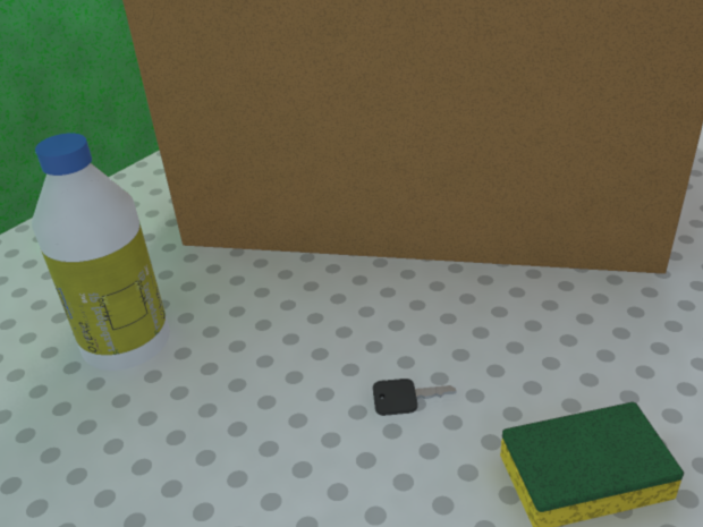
nearest pick (the sponge at pixel 589,465, the key at pixel 403,396): The sponge.
the bottle at pixel 98,258 camera depth: 18.6 inches.
closer to viewer the spot at 592,221 vs the spot at 627,489: The spot at 627,489.
distance from camera to the spot at 507,153: 21.2 inches.
the spot at 332,127 camera distance: 21.7 inches.
estimated 3D distance, the bottle at pixel 98,258 to the sponge at pixel 589,465: 12.6 inches.
